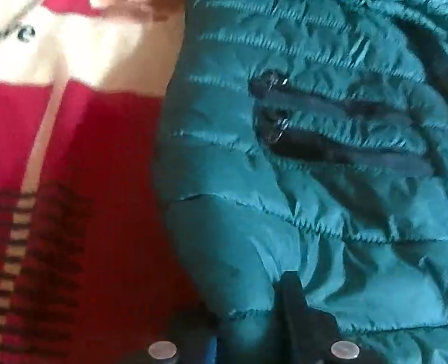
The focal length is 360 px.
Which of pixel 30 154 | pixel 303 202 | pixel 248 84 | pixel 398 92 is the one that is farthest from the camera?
pixel 398 92

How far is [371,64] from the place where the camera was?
0.247 m

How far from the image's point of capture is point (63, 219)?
168 mm

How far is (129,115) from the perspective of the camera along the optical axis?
0.695 ft

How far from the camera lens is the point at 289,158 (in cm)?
18.1

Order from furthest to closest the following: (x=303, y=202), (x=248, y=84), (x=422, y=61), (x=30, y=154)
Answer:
(x=422, y=61), (x=248, y=84), (x=30, y=154), (x=303, y=202)

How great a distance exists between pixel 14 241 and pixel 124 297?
64 mm

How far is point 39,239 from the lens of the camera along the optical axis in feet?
0.522

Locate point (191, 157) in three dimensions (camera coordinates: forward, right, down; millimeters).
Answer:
(160, -14, -11)

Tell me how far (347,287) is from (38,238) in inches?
5.70

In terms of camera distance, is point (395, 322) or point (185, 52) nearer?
point (395, 322)

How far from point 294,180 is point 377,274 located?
59mm

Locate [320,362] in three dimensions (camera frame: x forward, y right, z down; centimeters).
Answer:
(7.5, 2.2, 4.2)

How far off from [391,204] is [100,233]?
0.144 metres

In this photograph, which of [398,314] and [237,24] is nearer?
[398,314]

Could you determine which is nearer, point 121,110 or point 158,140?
point 158,140

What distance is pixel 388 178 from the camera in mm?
177

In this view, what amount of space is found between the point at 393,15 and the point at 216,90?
23.4cm

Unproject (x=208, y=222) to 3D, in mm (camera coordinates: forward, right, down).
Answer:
(131, -6, 15)

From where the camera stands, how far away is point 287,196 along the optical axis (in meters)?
0.161

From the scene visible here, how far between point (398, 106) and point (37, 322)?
0.250 m

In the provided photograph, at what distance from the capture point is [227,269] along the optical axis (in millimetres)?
113

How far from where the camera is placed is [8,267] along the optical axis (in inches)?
5.88
